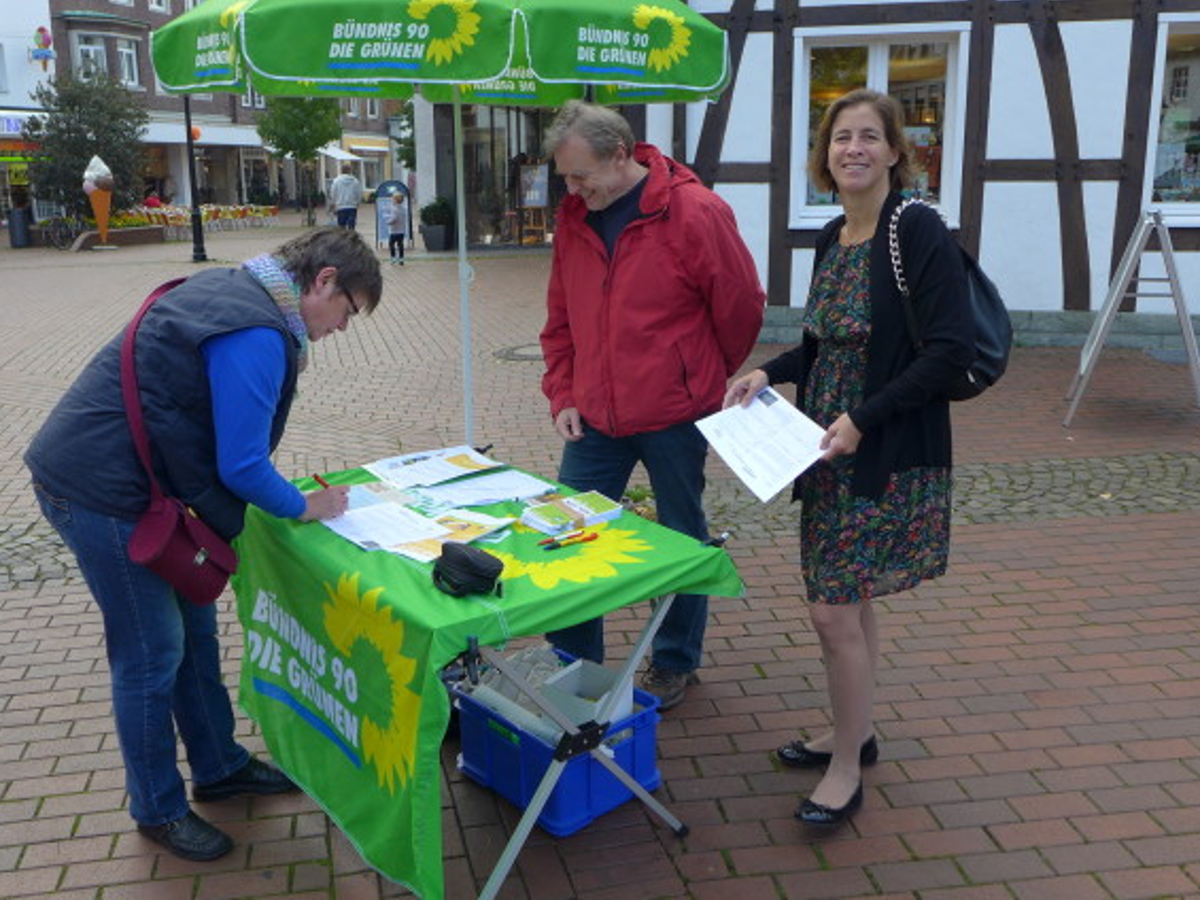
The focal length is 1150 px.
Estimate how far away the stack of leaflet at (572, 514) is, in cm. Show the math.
Edges: (521, 523), (619, 503)
Real size ≈ 25.6 cm
Size in pixels = sqrt((619 - 521)^2 + (523 - 503)^2) = 100 px
Distance = focal length * real size / size in pixels = 1150 * 25.6 / 100 = 294.4 cm
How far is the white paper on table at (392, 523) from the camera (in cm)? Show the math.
Edges: (323, 522), (446, 532)
Real size ≈ 30.4 cm
Size in pixels = sqrt((446 - 323)^2 + (532 - 522)^2) = 123 px
Distance = focal length * real size / size in pixels = 1150 * 30.4 / 123 = 284.2 cm
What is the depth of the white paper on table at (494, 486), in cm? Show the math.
Edges: (424, 496), (546, 481)
Real size ≈ 33.6 cm
Size in pixels = sqrt((546 - 424)^2 + (496 - 481)^2) = 123 px
Distance = focal length * real size / size in pixels = 1150 * 33.6 / 123 = 314.1 cm
